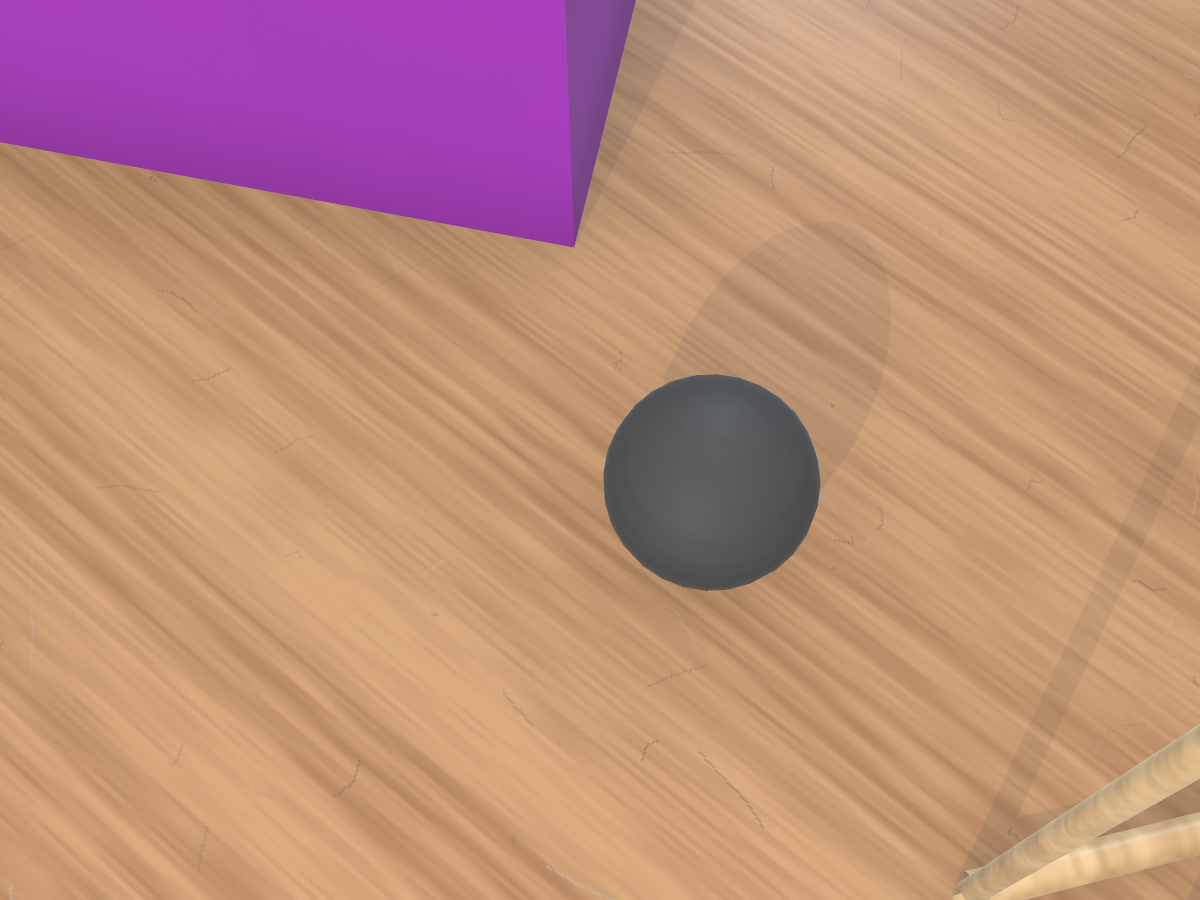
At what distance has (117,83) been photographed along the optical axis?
12.32 inches

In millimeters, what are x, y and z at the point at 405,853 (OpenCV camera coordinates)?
(-35, 73, 286)

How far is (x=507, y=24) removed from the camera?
0.883 ft

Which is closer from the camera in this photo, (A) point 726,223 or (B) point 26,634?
(B) point 26,634

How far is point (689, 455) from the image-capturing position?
273mm

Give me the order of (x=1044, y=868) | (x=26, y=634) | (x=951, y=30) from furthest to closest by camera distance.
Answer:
(x=951, y=30), (x=26, y=634), (x=1044, y=868)

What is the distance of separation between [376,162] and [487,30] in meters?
0.056

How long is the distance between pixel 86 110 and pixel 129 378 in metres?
0.056

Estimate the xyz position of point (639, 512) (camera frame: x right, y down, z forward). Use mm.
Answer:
(7, 11, 278)

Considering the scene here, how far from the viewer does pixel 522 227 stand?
1.087 feet

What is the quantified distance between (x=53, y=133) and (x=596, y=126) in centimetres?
11.5

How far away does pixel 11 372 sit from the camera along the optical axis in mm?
324

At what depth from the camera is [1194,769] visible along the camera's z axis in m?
0.170

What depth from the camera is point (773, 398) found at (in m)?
0.285

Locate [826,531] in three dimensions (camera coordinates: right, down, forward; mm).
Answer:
(44, 16, 310)

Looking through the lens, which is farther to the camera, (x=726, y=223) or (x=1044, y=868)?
(x=726, y=223)

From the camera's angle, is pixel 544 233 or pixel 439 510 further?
pixel 544 233

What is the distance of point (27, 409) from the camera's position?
1.051 ft

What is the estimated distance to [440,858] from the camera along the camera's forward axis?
0.937ft

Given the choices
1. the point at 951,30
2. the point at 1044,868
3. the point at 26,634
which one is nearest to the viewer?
the point at 1044,868

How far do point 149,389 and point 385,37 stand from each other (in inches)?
3.59

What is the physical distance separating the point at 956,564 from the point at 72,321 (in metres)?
0.186

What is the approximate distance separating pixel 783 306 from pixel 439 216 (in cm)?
7.5
